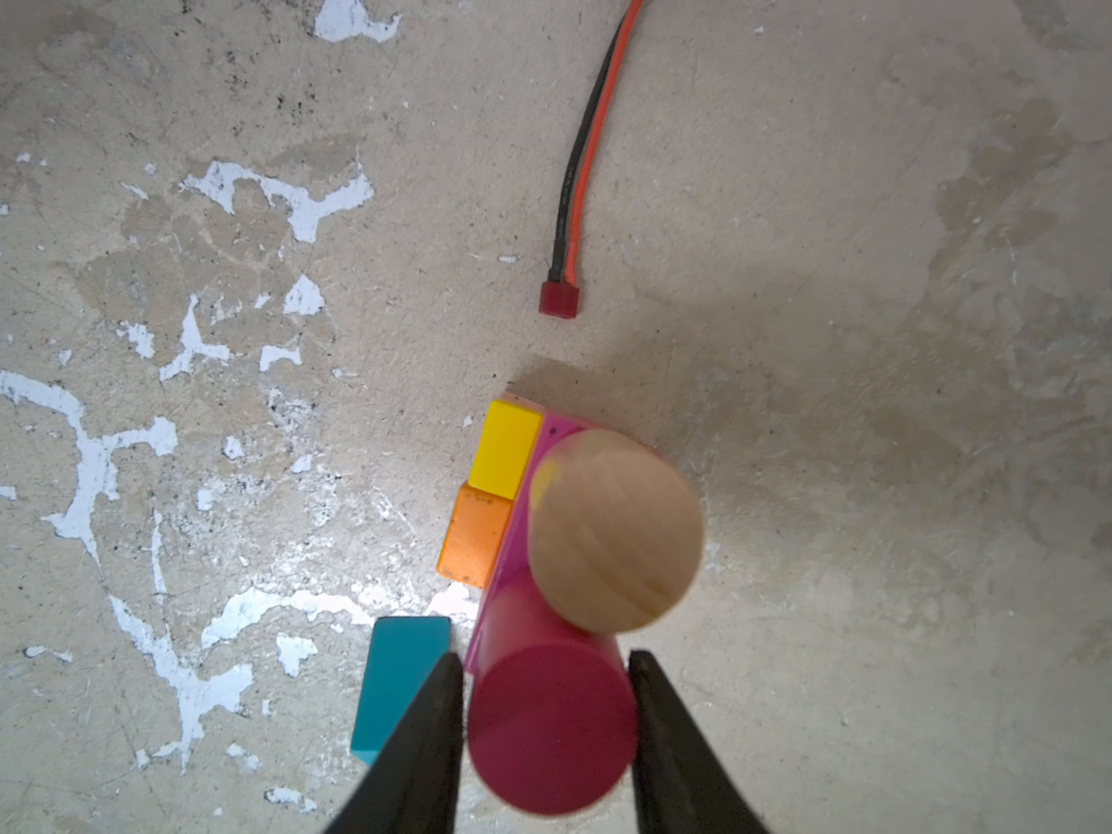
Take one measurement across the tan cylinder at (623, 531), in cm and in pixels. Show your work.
Real span ≈ 2.9 cm
Edges: (528, 531), (703, 531)
Span in pixels = 703 - 528 = 175 px
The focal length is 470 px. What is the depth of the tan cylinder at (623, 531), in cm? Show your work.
Distance from the camera = focal length · real span / span in pixels = 470 · 2.9 / 175 = 7.8 cm
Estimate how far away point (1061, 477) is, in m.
0.187
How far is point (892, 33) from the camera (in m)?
0.177
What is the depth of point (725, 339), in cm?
18.1
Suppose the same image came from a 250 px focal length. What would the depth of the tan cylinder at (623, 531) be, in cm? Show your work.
Distance from the camera = focal length · real span / span in pixels = 250 · 2.9 / 175 = 4.1 cm
